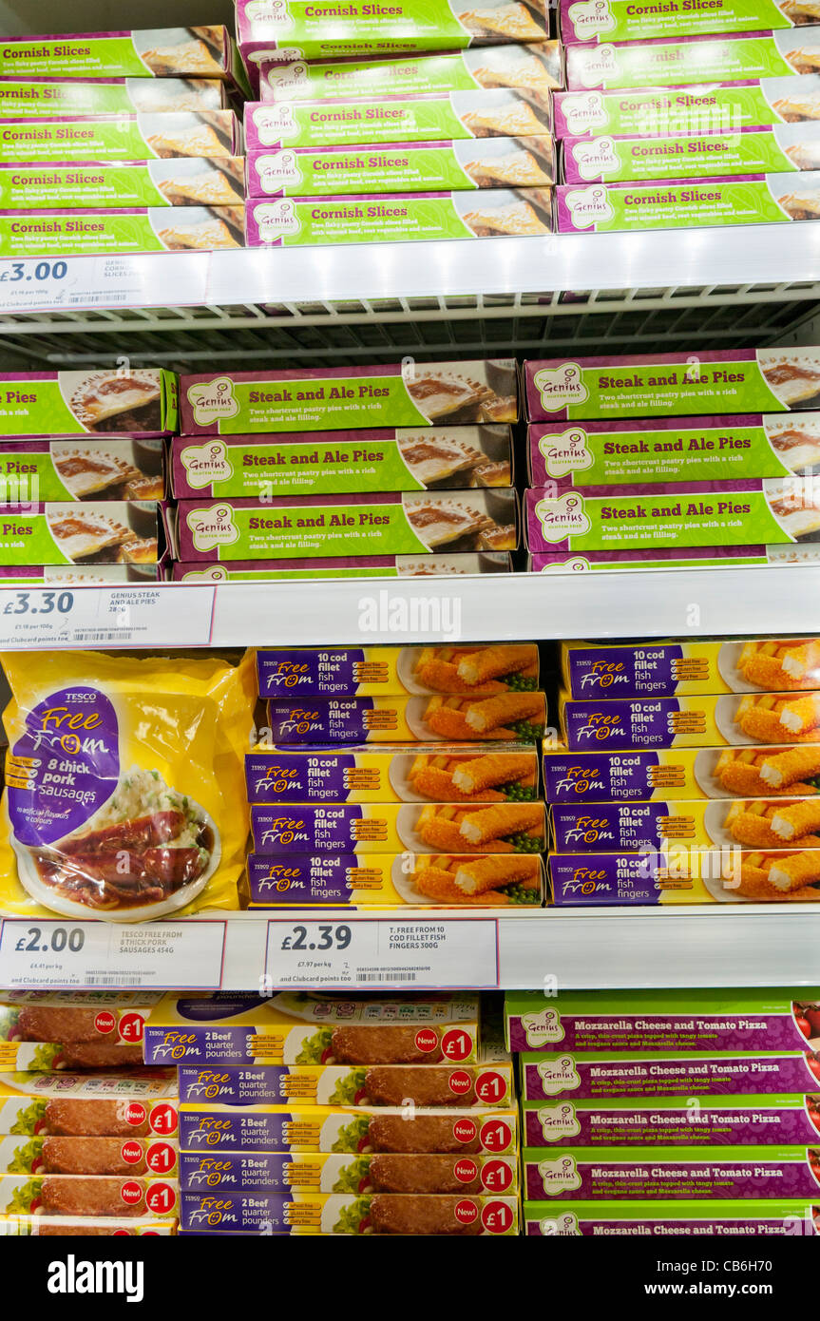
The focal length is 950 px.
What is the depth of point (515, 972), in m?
0.546
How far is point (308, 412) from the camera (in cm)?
60.5
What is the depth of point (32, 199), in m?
0.582
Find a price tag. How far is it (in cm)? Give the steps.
Location: (382, 952)
Endpoints: (268, 952), (495, 952)
Span in the image = 495 − 268 = 227 px
Actual span ≈ 13.3 cm
Depth = focal length × actual span / span in the image = 950 × 13.3 / 227 = 55.7 cm
